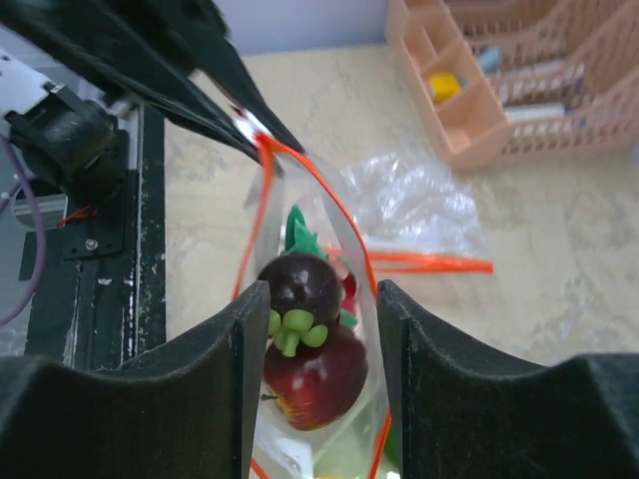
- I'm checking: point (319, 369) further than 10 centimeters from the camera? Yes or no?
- yes
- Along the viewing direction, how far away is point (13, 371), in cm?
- approximately 3.4 centimeters
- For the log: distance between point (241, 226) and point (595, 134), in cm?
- approximately 51.7 centimeters
